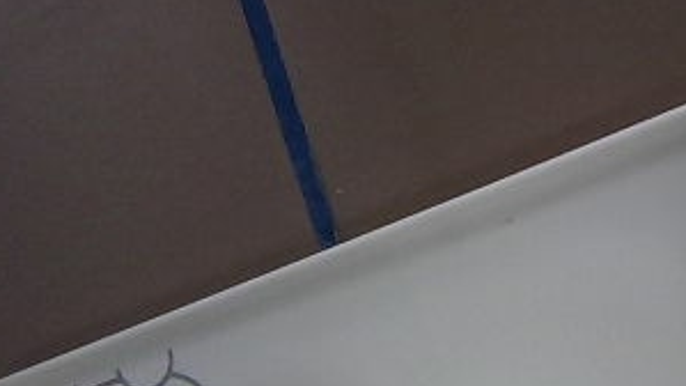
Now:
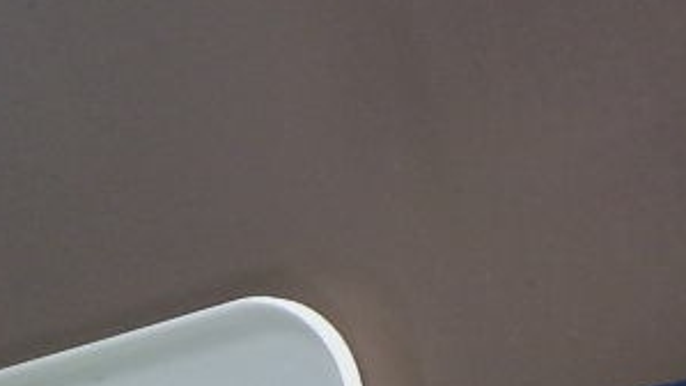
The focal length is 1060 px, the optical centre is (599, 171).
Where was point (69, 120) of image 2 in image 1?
out of view
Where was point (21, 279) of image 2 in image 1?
[405, 126]
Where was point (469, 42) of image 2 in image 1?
out of view
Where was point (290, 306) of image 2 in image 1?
out of view
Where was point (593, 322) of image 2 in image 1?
out of view
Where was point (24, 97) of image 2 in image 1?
out of view
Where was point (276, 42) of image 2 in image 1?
out of view
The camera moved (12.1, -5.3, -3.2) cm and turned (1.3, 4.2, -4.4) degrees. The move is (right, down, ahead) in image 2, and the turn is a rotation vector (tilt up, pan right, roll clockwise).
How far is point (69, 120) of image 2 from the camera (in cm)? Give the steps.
Match in image 1: out of view, so can't triangulate
Depth by eye: about 38.3 cm
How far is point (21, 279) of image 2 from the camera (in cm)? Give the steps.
Match in image 1: (405, 126)
Lens distortion: small
Corrected for the turn = (405, 126) rotated by (-1.3, -4.2, 4.4) degrees = (327, 132)
Shift in x = 327 - 21 = 306 px
Pixels from centre = 327 - 599 = -272 px
Depth = (focal length * move right - pixels from centre * move ahead) / shift = (1060 * 12.1 - (-272) * (-3.2)) / 306 = (12826 - 870.4) / 306 = 11955.6 / 306 = 39.1 cm
